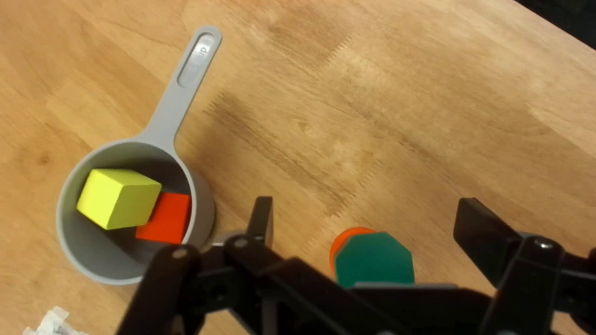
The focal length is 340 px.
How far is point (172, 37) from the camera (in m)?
0.29
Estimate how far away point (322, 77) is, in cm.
27.1
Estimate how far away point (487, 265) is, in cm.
13.4
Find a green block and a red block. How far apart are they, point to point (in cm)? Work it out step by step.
Green block: at (121, 192), depth ≈ 20.2 cm
Red block: at (164, 228), depth ≈ 22.6 cm
Gap in the image plane ≈ 3.0 cm
Depth gap = 22.6 - 20.2 = 2.4 cm
Straight-line distance = √(gap in the image plane² + depth gap²) = √(3.0² + 2.4²) = 3.8 cm
